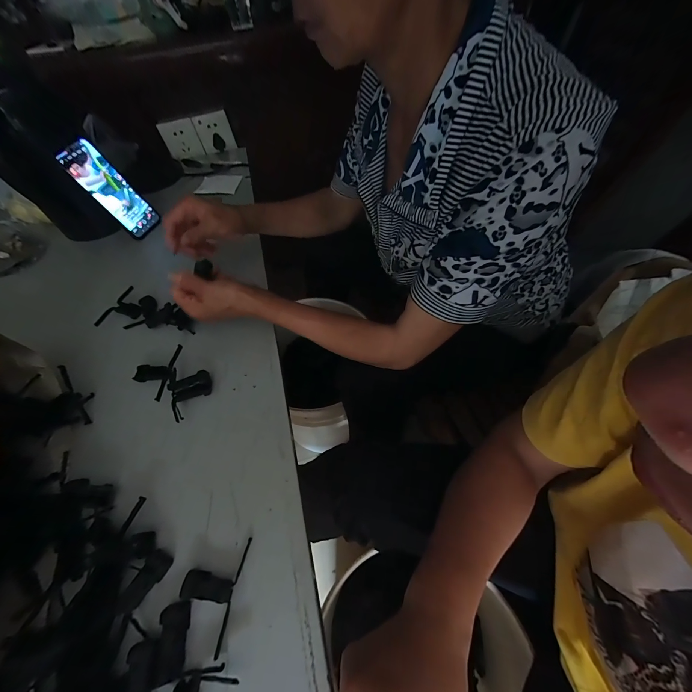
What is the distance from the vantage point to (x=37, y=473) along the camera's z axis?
1.062ft

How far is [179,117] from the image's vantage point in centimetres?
76.3

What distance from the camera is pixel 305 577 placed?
10.78 inches

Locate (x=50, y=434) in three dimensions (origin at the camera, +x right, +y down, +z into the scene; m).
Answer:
(-0.365, 0.110, 0.366)

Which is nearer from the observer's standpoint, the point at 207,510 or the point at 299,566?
the point at 299,566

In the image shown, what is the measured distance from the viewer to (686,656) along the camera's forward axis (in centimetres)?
19.2

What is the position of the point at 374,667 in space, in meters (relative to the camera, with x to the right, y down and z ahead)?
(0.019, 0.211, 0.195)

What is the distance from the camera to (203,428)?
14.19 inches

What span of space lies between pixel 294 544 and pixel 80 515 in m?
0.23

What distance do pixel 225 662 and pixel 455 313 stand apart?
38.5 centimetres

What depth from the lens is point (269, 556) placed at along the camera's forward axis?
0.935 feet

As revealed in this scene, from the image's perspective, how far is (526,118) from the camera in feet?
0.78

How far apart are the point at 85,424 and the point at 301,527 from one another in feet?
1.00

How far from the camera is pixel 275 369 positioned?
1.309 feet

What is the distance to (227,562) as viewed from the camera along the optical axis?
0.28 meters

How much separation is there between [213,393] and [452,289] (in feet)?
1.05

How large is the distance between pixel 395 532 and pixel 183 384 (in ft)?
0.99

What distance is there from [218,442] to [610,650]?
0.40m

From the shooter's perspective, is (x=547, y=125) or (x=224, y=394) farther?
(x=224, y=394)

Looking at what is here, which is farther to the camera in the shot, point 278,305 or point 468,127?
point 278,305

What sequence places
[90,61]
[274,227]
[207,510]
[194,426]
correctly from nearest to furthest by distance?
1. [207,510]
2. [194,426]
3. [274,227]
4. [90,61]

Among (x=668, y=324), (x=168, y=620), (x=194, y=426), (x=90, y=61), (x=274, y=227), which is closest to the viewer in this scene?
(x=668, y=324)

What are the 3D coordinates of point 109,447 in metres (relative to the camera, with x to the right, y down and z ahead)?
(-0.280, 0.121, 0.353)
